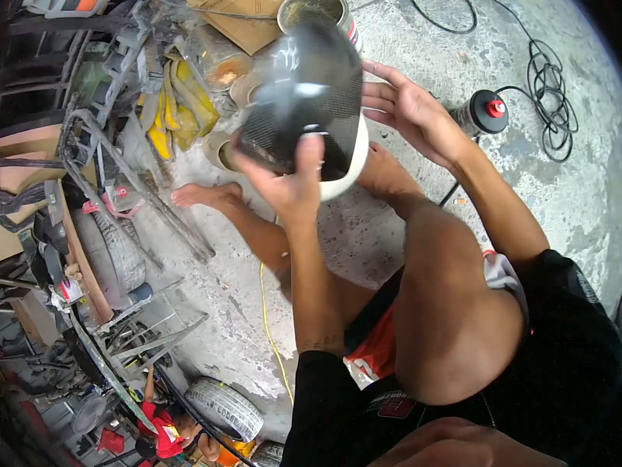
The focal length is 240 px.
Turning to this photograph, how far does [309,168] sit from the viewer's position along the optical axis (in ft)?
0.80

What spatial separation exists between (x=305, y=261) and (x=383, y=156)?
1.031 ft

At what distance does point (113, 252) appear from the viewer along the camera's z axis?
0.94m

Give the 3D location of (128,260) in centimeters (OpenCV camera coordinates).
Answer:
(-98.1, 15.4, 101.6)

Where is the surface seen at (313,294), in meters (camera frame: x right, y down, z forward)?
(0.004, 0.088, 0.344)

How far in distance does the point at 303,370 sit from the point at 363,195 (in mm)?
490

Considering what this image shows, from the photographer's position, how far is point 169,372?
1.50 meters

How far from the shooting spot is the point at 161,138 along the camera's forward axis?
2.510 ft

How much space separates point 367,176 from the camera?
1.626 ft

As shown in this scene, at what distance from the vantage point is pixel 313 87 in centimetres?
19.5

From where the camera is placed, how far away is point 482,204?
0.26 m

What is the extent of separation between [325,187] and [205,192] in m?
0.40

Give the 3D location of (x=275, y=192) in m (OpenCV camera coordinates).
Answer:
(-0.039, -0.046, 0.266)

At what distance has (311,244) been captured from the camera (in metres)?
0.32

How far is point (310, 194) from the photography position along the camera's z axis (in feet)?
0.87
